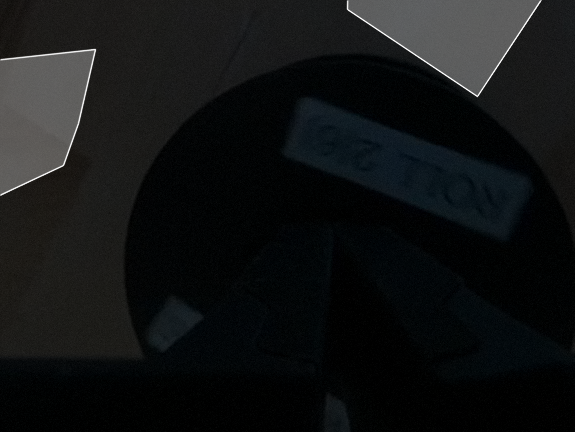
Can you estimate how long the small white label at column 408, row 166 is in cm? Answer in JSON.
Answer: {"value_cm": 3.5}
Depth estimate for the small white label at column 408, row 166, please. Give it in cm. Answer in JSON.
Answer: {"value_cm": 9.2}
